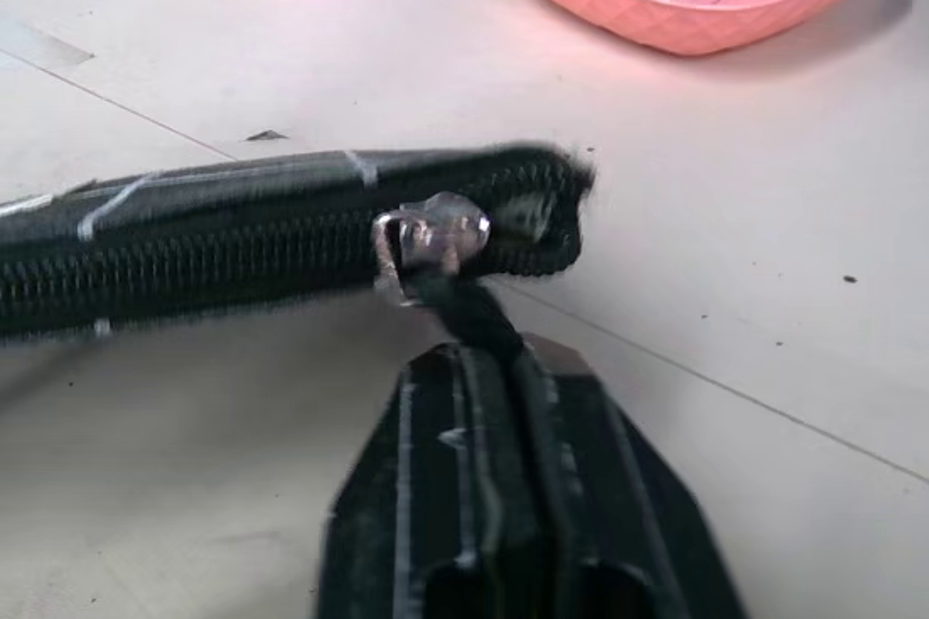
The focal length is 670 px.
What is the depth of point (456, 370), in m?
0.077
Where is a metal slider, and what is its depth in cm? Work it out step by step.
Location: (427, 242)
Edge pixels: (378, 278), (469, 201)
Size in the image = √((469 - 378)² + (278 - 201)²) = 119 px
Physical size ≈ 1.6 cm
Depth = focal length × physical size / size in the image = 670 × 1.6 / 119 = 9.0 cm
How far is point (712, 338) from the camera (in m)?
0.158
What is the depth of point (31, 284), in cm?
8.3
